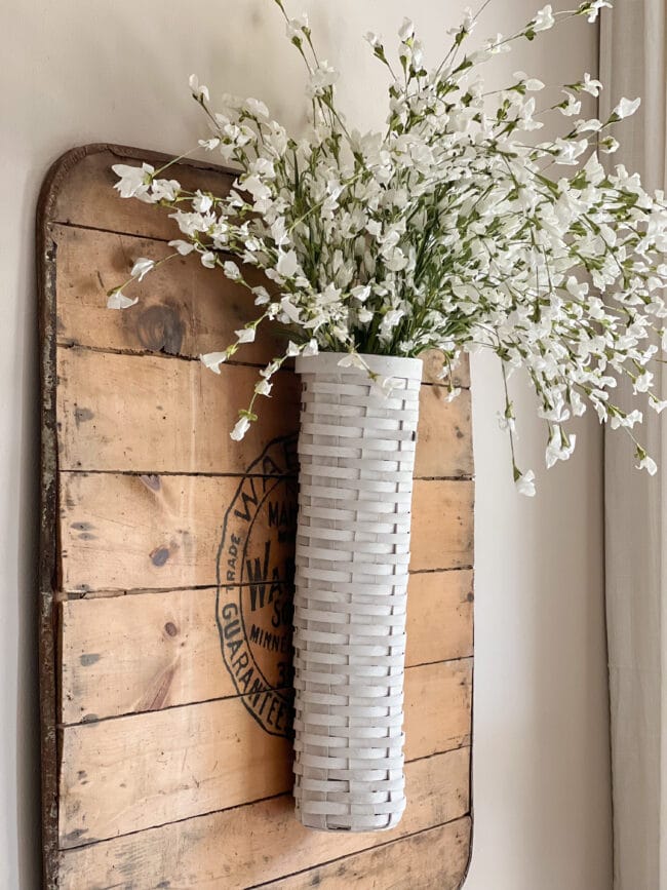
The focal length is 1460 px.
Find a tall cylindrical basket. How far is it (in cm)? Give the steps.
Pixel: (351, 587)
Opposite edges: (347, 829), (363, 357)
Size in the image = √((363 − 347)² + (829 − 357)²) = 472 px
Physical size ≈ 45.5 cm
Depth = focal length × physical size / size in the image = 1460 × 45.5 / 472 = 140.7 cm
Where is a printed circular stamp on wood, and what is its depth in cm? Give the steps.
Pixel: (261, 585)
Opposite edges: (259, 723), (269, 443)
Size in the image = √((269 − 259)² + (723 − 443)²) = 280 px
Physical size ≈ 27.8 cm
Depth = focal length × physical size / size in the image = 1460 × 27.8 / 280 = 145.0 cm
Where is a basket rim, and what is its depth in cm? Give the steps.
Pixel: (369, 359)
Opposite edges: (295, 362), (422, 368)
Size in the image = √((422 − 295)² + (368 − 362)²) = 127 px
Physical size ≈ 12.2 cm
Depth = focal length × physical size / size in the image = 1460 × 12.2 / 127 = 140.3 cm
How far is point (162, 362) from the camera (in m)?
1.39
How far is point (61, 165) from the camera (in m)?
1.32
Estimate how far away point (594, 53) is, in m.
1.92
